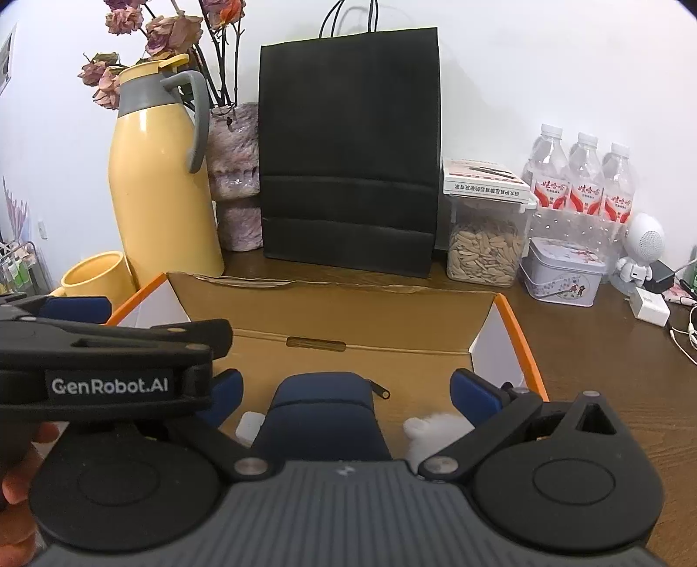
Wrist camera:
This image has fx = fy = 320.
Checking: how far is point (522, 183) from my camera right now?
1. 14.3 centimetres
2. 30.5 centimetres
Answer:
2
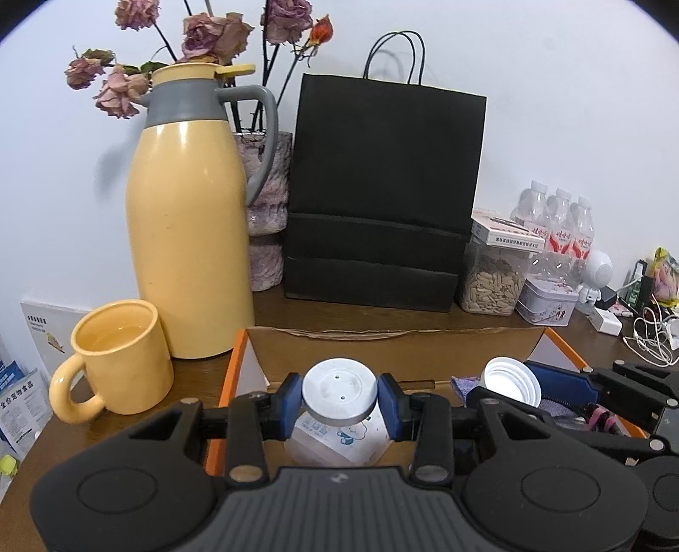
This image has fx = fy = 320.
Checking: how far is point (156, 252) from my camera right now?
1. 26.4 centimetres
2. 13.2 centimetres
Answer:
1
